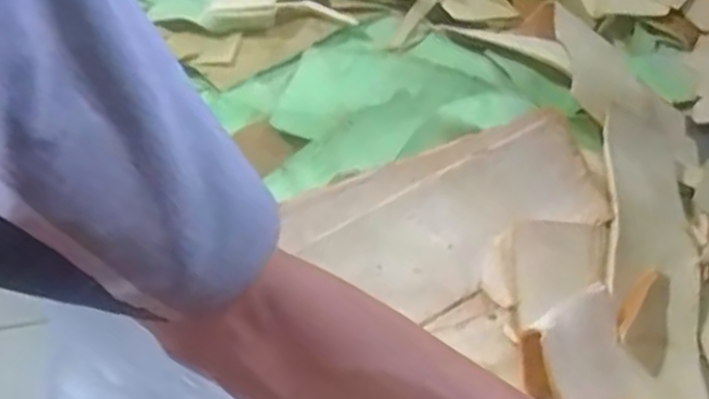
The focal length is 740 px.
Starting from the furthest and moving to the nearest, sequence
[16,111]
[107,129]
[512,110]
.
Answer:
1. [512,110]
2. [107,129]
3. [16,111]

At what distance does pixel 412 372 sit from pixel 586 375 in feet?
0.859

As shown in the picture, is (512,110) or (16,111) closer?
(16,111)

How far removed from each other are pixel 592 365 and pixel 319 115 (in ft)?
1.269

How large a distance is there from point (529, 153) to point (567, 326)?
0.185m

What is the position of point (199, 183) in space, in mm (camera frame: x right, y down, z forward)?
(-61, -5, 325)

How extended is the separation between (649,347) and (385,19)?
611mm

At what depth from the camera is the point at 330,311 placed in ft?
1.336

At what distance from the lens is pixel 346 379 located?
39.9 centimetres

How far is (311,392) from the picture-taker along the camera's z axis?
15.81 inches

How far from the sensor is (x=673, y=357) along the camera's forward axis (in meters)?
0.646

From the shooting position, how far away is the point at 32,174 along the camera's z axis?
283 millimetres

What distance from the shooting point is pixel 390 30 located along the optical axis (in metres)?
1.056

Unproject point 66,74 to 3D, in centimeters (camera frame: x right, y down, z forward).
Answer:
(-9.4, -4.1, 27.7)

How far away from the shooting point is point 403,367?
0.401 metres

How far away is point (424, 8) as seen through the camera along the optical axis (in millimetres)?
1091

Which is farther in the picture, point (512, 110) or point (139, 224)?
point (512, 110)

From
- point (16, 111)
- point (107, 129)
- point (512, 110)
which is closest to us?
point (16, 111)

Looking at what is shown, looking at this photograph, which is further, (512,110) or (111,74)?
(512,110)

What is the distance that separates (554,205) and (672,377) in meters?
0.196

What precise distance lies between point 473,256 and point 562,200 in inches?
4.13

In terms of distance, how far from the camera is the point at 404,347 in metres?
0.407

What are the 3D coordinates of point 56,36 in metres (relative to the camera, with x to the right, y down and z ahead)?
(-0.094, -0.051, 0.271)
